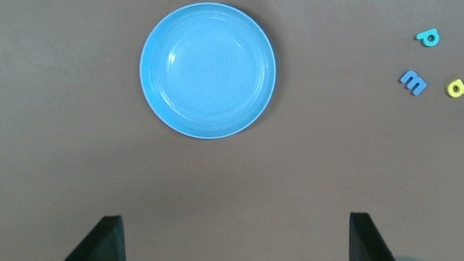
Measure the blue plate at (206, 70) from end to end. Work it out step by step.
True size ≈ 19.9 cm
Opposite edges: (159, 22), (256, 118)
Size in the image = √((256 − 159)² + (118 − 22)²) = 136 px
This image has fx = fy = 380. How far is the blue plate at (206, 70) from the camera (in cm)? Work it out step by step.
Depth = focal length × true size ÷ size in the image = 380 × 19.9 ÷ 136 = 55.6 cm
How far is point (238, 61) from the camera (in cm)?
57.0
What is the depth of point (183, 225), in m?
0.596
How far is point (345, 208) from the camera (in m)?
0.595
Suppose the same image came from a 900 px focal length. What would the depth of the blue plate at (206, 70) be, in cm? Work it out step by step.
Depth = focal length × true size ÷ size in the image = 900 × 19.9 ÷ 136 = 131.7 cm
